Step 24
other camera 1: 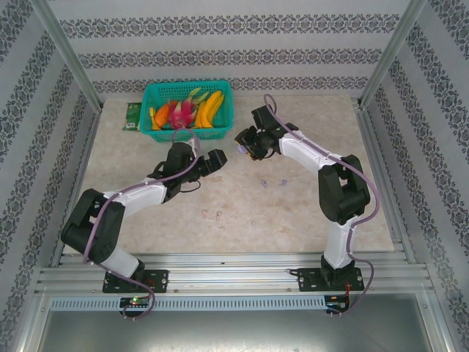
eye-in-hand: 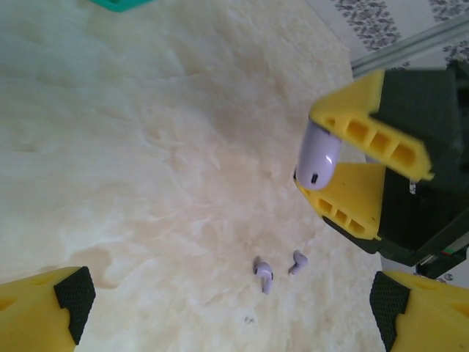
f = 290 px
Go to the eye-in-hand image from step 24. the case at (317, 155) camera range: 0.156 m
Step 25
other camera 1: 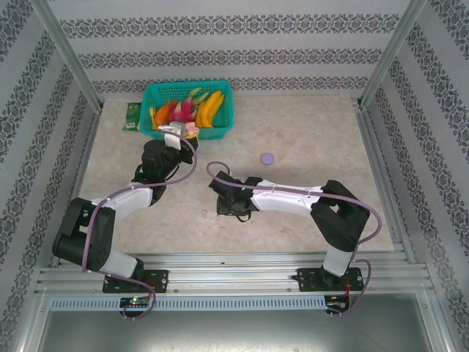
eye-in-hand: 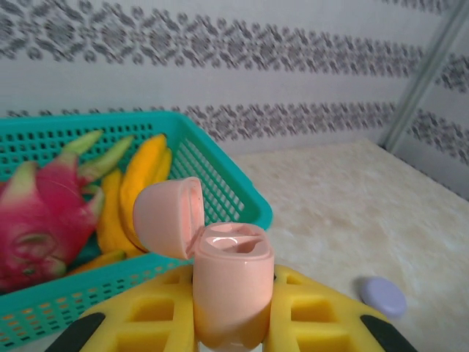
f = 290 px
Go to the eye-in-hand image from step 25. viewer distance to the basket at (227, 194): 0.332 m
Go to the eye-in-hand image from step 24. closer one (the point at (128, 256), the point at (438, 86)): The point at (438, 86)
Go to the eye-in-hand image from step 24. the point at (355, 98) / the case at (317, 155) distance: 0.034 m
